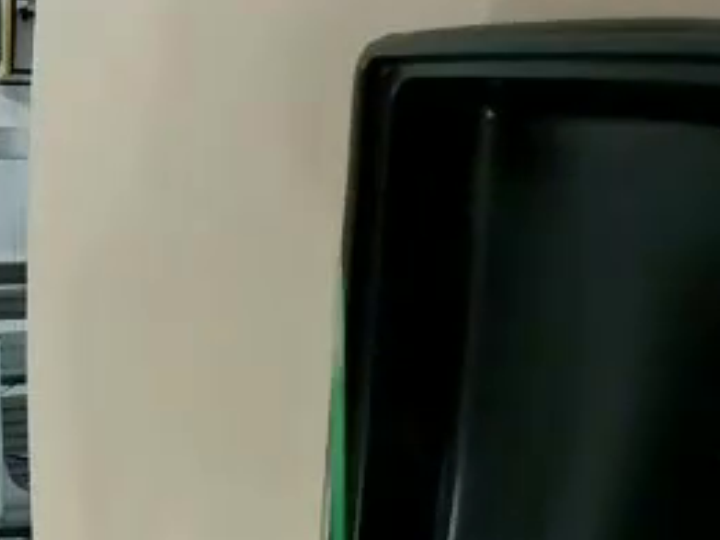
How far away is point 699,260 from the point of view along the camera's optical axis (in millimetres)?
182

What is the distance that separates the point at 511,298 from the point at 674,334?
0.048m

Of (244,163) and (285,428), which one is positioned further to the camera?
(244,163)

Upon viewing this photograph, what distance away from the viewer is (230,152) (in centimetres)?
34.7

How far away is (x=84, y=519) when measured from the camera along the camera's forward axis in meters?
0.503

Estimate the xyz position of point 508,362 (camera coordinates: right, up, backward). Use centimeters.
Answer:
(3.5, -2.1, -22.7)

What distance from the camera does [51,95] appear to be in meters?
0.530

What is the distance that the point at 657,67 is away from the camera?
0.512ft

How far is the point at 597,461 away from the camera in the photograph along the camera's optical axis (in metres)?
0.204

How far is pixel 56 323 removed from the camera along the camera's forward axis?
1.744 feet

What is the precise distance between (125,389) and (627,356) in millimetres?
293

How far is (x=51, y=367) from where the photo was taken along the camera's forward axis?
0.541 meters

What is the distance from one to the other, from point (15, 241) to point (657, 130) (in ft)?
5.948

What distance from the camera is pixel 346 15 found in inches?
11.24

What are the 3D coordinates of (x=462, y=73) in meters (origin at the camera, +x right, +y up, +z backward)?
(0.021, 0.041, -0.199)

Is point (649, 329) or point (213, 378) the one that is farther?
point (213, 378)

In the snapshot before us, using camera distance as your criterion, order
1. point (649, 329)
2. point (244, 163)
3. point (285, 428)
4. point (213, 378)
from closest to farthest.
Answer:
point (649, 329)
point (285, 428)
point (244, 163)
point (213, 378)

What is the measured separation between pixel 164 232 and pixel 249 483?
0.116 metres

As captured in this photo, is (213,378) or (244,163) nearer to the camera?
(244,163)

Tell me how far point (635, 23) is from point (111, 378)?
0.353 m

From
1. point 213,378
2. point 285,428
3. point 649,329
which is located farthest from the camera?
point 213,378

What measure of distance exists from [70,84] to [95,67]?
0.039m

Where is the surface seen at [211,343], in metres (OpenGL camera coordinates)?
(-0.055, -0.027, -0.362)
